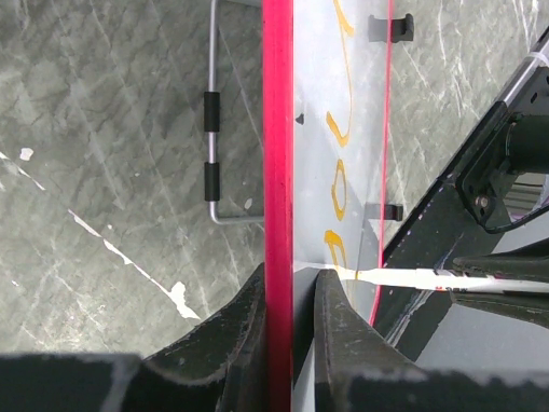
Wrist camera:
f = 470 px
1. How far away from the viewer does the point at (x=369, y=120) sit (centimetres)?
approx. 25 centimetres
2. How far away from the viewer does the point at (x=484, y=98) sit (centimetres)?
approx. 48 centimetres
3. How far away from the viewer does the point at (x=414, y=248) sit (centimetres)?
approx. 45 centimetres
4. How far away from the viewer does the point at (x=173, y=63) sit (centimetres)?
approx. 30 centimetres
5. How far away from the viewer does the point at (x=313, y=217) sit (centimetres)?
approx. 13 centimetres
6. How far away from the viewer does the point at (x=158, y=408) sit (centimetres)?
approx. 4 centimetres
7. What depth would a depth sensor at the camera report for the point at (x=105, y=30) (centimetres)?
approx. 28 centimetres
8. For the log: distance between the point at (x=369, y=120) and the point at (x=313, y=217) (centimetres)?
approx. 13 centimetres
